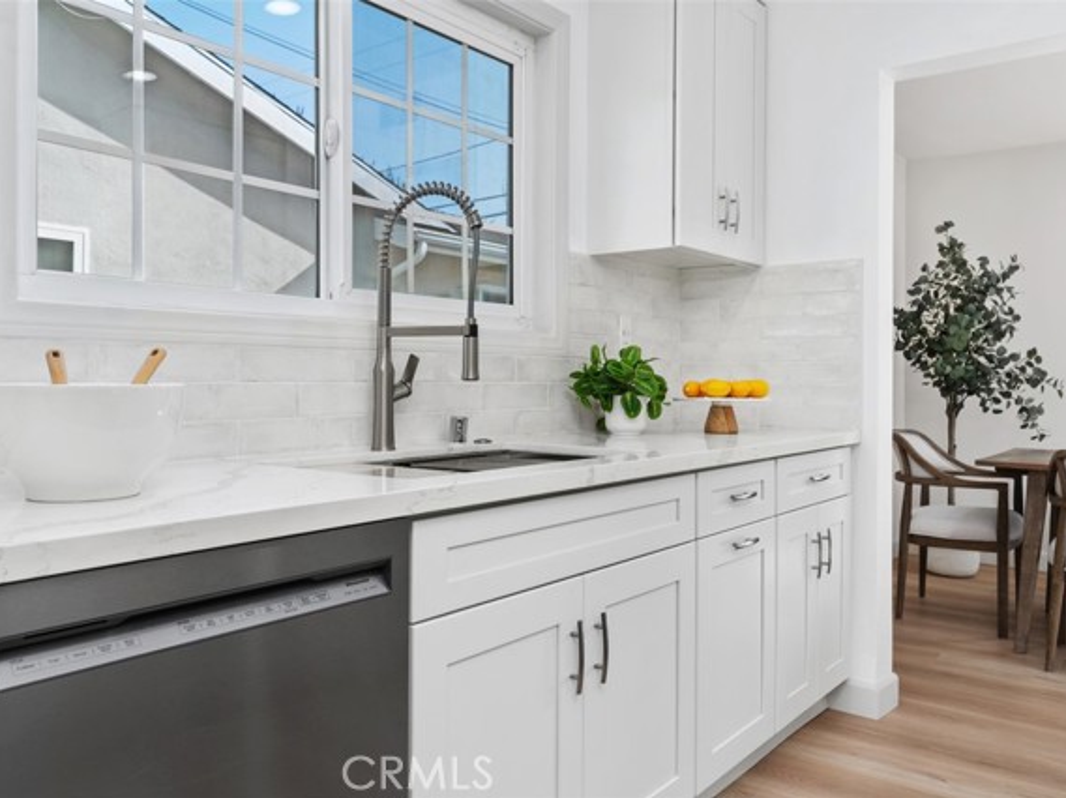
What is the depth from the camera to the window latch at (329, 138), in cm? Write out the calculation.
Edge pixels: (332, 118), (328, 158)
Real size parallel to the image plane ≈ 9.3 cm
Apparent size = √((332 - 328)² + (158 - 118)²) = 40 px
Focal length ≈ 870 px
Distance from the camera = focal length · real size / apparent size = 870 · 9.3 / 40 = 202.3 cm
